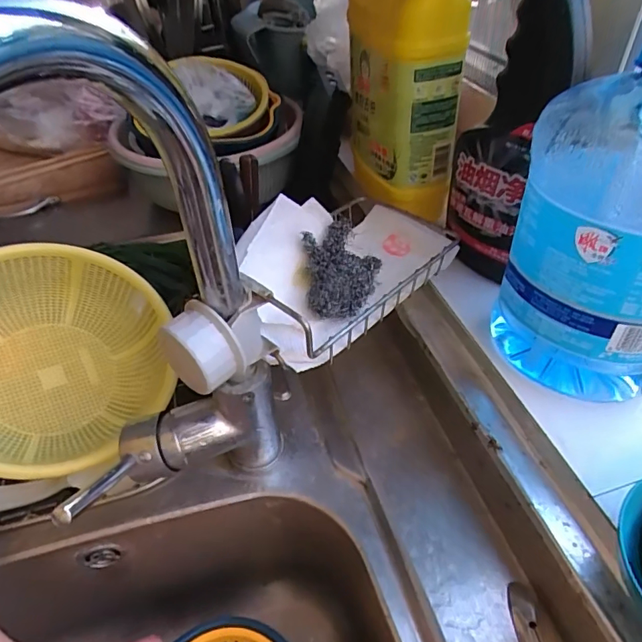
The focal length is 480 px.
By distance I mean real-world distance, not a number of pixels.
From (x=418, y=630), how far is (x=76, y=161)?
0.760 meters

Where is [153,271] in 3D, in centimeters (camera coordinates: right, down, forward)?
(-19.9, -6.0, 57.5)

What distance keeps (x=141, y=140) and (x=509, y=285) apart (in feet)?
1.572

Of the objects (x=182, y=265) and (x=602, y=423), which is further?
(x=182, y=265)

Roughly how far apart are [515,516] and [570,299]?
143 millimetres

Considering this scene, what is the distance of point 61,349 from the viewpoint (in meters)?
0.494

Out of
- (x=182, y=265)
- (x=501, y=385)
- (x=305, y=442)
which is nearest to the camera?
(x=501, y=385)

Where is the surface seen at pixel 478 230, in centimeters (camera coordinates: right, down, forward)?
(12.6, -7.2, 38.6)

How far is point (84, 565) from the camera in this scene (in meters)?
0.367

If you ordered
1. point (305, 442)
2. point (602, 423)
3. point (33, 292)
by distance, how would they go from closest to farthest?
point (602, 423) < point (305, 442) < point (33, 292)

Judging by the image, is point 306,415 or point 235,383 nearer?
point 235,383

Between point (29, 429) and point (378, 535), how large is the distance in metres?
0.338

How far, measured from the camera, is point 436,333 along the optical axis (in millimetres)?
394

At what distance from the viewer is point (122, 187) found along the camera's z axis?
0.726m

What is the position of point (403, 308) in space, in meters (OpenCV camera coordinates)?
(0.070, -0.011, 0.410)

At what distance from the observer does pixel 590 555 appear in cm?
26.6

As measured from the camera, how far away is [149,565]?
1.304 ft

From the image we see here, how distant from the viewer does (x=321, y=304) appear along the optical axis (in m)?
0.329

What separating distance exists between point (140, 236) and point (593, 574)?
0.587 m

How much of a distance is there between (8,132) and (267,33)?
1.416 ft

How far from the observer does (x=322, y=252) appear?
0.359 meters

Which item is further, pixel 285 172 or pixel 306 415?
pixel 285 172

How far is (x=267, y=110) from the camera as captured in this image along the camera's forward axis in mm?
609
